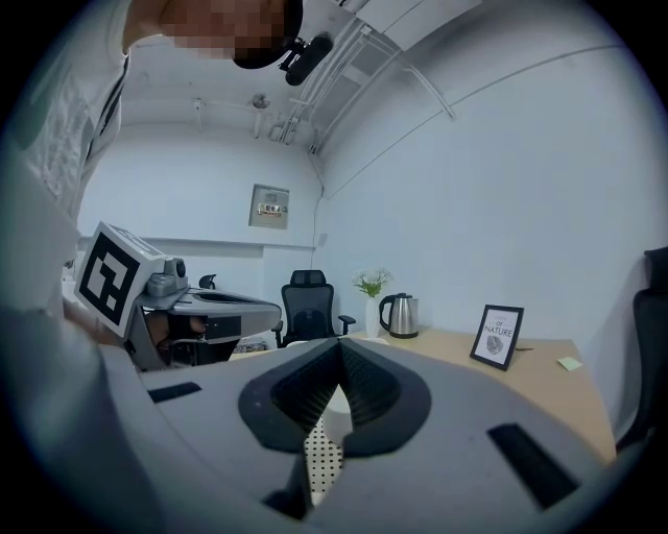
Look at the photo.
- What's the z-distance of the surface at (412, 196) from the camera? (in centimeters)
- Maybe 96.5 centimeters.
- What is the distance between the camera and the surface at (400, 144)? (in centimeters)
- It's roughly 100.6 centimeters from the lens.
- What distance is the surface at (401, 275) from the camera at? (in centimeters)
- The camera is 105.9 centimeters from the surface at (401, 275).
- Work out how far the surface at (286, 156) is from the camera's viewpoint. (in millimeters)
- About 1930 millimeters.
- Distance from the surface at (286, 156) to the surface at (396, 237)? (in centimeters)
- About 192.7 centimeters apart.
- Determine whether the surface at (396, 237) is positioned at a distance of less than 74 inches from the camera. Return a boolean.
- true
